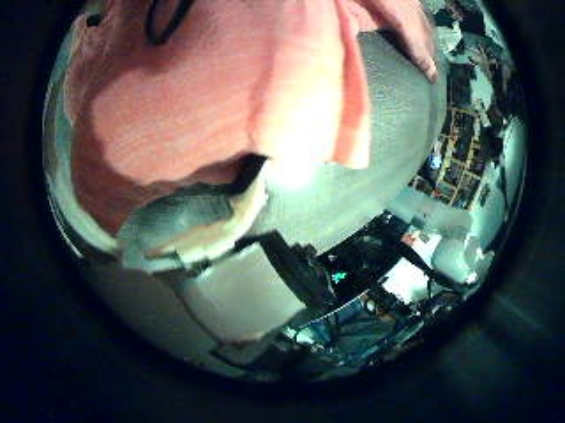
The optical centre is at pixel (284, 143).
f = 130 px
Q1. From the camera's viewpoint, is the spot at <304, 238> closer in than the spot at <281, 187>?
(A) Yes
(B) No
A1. B

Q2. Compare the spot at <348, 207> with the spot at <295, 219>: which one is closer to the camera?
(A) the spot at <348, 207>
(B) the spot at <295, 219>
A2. B

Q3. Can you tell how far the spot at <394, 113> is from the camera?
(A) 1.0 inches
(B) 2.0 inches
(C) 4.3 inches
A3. C

